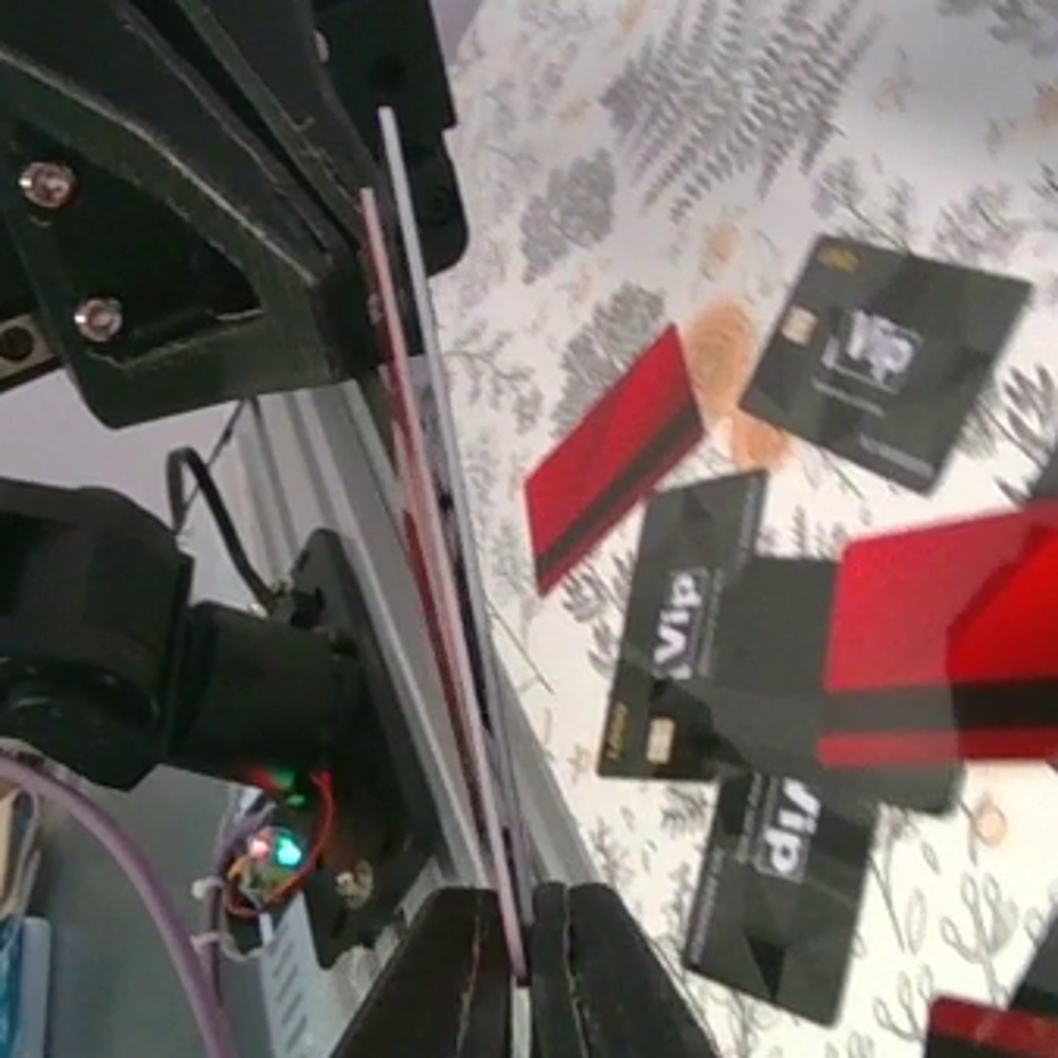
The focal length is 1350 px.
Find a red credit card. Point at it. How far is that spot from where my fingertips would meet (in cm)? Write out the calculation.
Where the fingertips would meet: at (540, 953), depth ≈ 9.5 cm
Red credit card: at (1000, 611), depth ≈ 27.8 cm
Forward = object depth - fingertip depth = 27.8 - 9.5 = 18.3 cm
Right of the fingertips ≈ 9.9 cm
Down from the fingertips ≈ -0.6 cm
Total distance = √(forward² + right² + down²) = √(18.3² + 9.9² + (-0.6)²) = 20.8 cm
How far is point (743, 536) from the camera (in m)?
0.360
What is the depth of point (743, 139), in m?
0.426
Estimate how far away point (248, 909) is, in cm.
51.5
